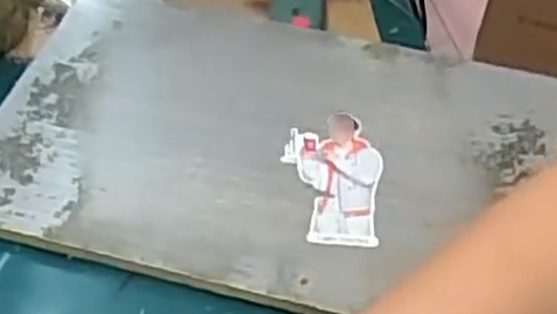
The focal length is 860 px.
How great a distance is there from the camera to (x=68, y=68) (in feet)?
1.576

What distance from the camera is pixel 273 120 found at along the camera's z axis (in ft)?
1.516

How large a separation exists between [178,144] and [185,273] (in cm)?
8.2

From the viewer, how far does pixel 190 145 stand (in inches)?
17.72

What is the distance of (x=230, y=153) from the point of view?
1.470ft

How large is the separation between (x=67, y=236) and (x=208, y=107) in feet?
0.369

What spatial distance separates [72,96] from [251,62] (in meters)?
0.103

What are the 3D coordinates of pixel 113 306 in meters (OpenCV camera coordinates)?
(-0.075, 0.068, 0.390)

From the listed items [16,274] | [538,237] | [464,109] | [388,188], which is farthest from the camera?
[464,109]

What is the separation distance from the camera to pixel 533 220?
333 millimetres

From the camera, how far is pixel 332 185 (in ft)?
1.436

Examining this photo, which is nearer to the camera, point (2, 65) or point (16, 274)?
point (16, 274)

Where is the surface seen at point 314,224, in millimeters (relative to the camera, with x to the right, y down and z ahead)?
(17, 33, 421)

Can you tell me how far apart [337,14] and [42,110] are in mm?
254

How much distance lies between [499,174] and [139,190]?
0.187 metres

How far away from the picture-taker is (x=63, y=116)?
455 millimetres

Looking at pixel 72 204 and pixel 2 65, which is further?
pixel 2 65

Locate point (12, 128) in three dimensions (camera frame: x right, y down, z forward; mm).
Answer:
(-141, -15, 447)

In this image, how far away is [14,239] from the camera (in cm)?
40.6

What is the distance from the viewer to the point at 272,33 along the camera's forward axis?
51.3 cm

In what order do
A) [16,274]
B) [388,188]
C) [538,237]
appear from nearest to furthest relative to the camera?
1. [538,237]
2. [16,274]
3. [388,188]

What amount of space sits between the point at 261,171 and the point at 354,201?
50 millimetres

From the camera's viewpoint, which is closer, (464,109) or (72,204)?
(72,204)
